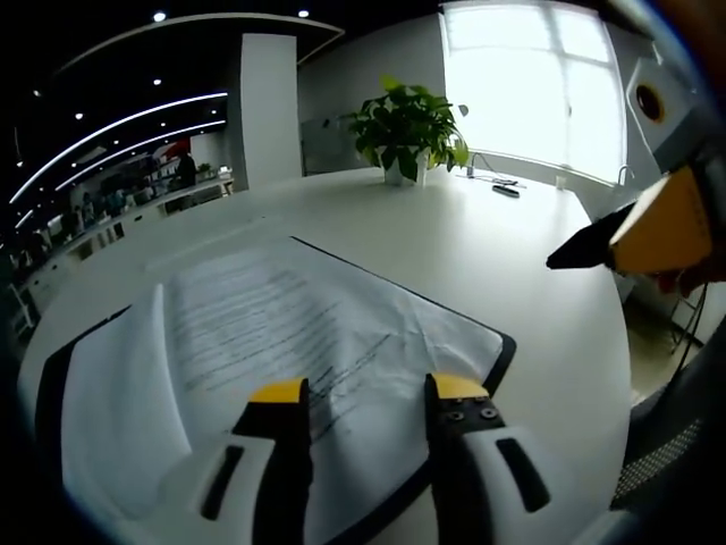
* **shallower of the surface at (387, 310) and the surface at (238, 229):** the surface at (387, 310)
* **closest between the surface at (382, 120) and the surface at (511, 124):** the surface at (382, 120)
* **camera proximity the surface at (328, 403) vs the surface at (351, 81):** the surface at (328, 403)
* **the surface at (416, 458) camera distance:** 7.9 centimeters
